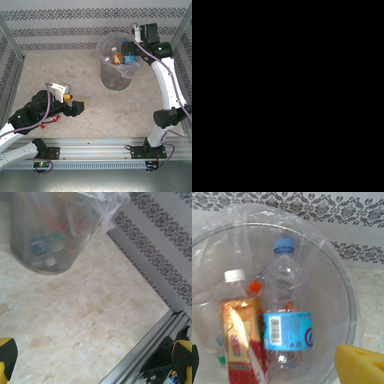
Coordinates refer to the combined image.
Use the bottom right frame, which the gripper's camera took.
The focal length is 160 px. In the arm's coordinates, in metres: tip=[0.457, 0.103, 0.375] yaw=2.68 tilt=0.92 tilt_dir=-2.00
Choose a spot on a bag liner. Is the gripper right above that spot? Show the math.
Bag liner: at (318, 237)
Going straight down, the gripper lands at: (270, 364)
Gap right in the image: about 0.074 m
Gap up in the image: about 0.163 m
Image right, in the arm's axes = (cos(yaw), sin(yaw)) = (cos(2.68), sin(2.68)) = (-0.895, 0.445)
Image up, in the arm's axes = (-sin(yaw), cos(yaw)) = (-0.445, -0.895)
Move = gap right * image right + gap up * image up = 0.074 * (-0.895, 0.445) + 0.163 * (-0.445, -0.895) = (-0.139, -0.113) m
Goal = tip + move = (0.457, 0.103) + (-0.139, -0.113) = (0.318, -0.010) m
Distance to move = sqrt((-0.139)^2 + (-0.113)^2) = 0.179 m
Lined up (within 0.02 m)? 0.179 >= 0.02, so no
